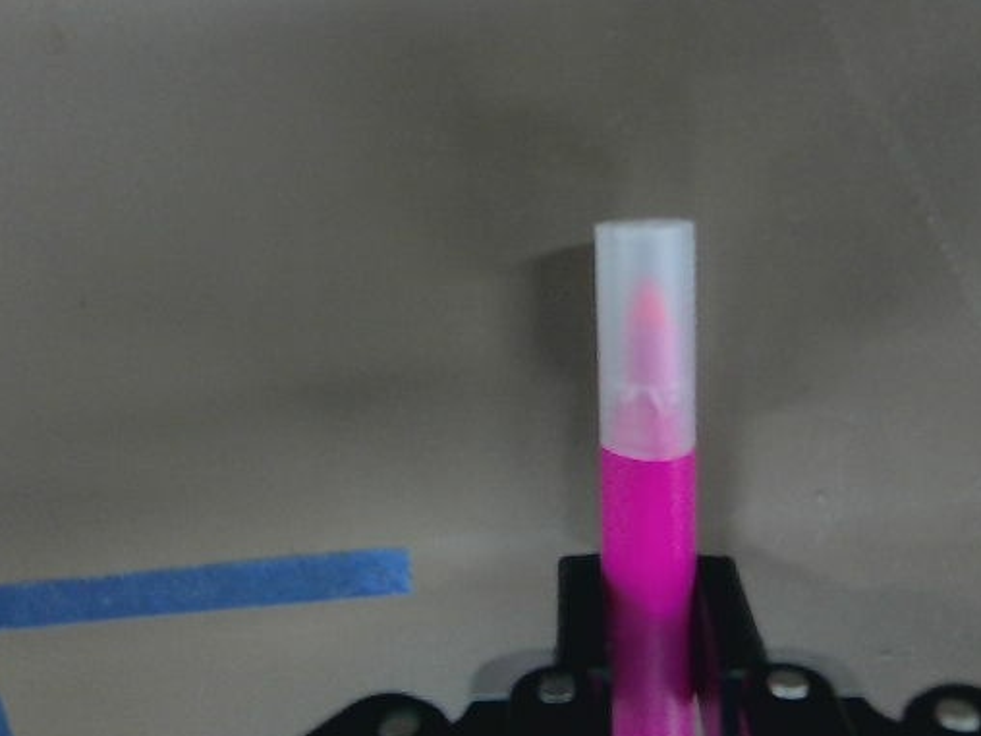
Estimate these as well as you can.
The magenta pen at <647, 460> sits 0.039 meters from the gripper's fingertips.
